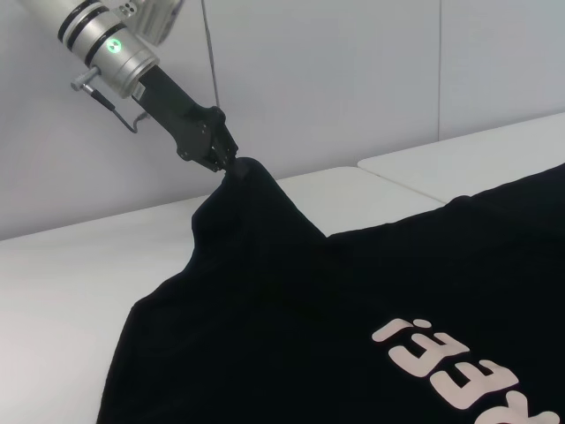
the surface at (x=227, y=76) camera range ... 779 mm
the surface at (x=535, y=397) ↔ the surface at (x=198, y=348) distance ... 242 mm
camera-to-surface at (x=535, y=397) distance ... 340 mm
